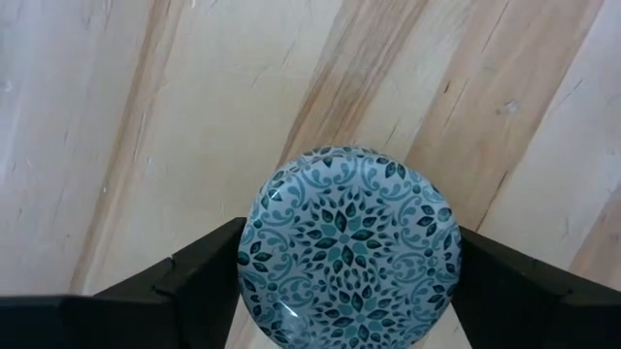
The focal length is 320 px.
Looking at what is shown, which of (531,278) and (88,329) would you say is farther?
(531,278)

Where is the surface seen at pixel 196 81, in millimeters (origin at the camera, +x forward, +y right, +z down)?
(126, -47, -39)

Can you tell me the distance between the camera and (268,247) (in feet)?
0.316

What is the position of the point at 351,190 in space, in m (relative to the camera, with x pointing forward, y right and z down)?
(0.095, 0.012, 0.004)

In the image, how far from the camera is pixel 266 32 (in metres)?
0.127

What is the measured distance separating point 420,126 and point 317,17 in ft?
0.212

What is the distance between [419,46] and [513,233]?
0.338ft

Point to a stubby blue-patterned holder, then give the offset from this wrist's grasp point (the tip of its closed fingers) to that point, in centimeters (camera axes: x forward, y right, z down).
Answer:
(348, 251), offset (-1.2, 0.1, 0.4)

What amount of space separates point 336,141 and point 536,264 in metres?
0.086

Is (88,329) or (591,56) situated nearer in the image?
(88,329)

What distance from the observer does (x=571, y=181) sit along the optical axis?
154 mm

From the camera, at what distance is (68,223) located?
128 mm

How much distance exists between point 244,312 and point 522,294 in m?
0.116

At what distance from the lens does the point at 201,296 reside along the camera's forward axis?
7.0cm

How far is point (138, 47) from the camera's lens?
121 millimetres

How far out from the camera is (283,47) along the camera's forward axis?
12.9 centimetres

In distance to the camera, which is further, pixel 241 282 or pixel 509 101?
pixel 509 101

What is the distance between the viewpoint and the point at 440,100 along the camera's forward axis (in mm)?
141
